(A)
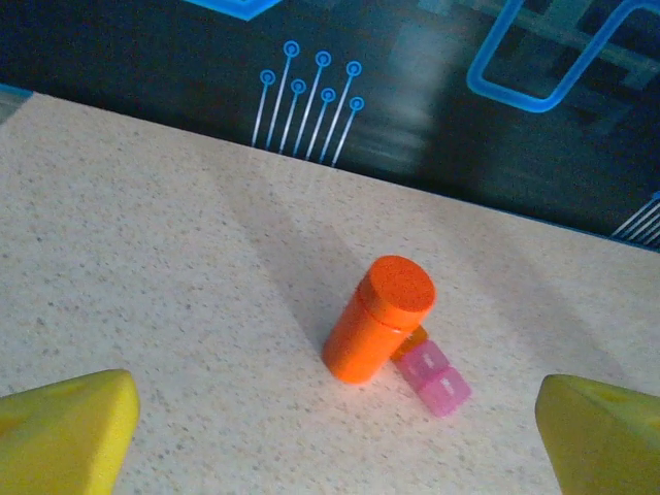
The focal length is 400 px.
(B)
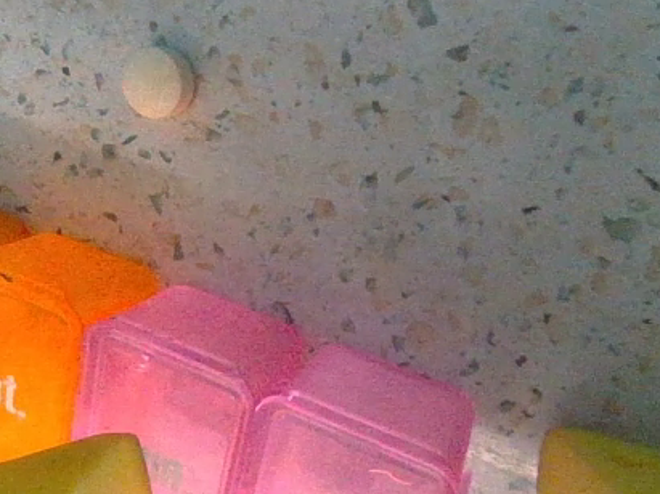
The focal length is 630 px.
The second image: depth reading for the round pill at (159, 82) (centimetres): 9.9
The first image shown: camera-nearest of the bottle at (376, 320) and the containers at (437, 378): bottle
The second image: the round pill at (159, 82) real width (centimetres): 1.2
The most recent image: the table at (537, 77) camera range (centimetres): 8.4
